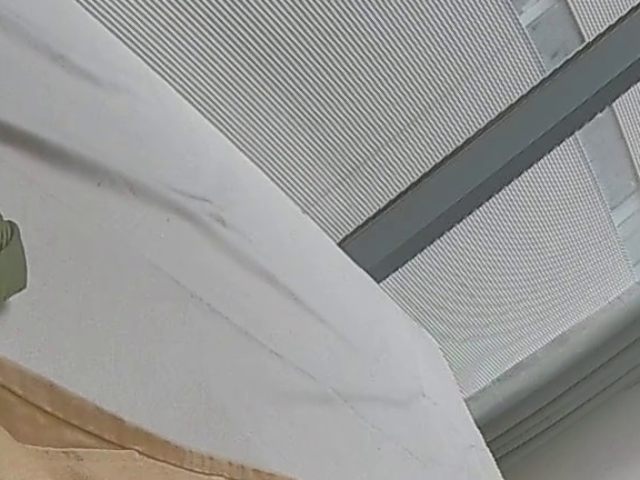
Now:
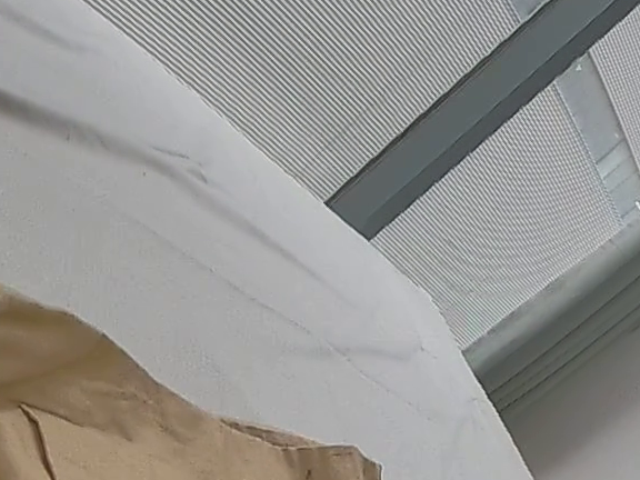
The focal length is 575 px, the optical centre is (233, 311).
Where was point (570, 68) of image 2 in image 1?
[592, 120]
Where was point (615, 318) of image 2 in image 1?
[617, 371]
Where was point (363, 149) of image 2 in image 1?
[377, 191]
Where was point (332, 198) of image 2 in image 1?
[345, 239]
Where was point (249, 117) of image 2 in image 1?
[270, 156]
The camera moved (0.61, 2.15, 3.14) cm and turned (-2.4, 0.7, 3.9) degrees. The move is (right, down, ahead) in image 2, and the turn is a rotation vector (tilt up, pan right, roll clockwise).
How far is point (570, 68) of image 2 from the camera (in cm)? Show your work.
In image 1: (592, 120)
Lens distortion: too large to triangulate
Estimated depth: about 125.6 cm
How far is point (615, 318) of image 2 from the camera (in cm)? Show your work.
In image 1: (617, 371)
Lens distortion: too large to triangulate
Estimated depth: about 175.3 cm
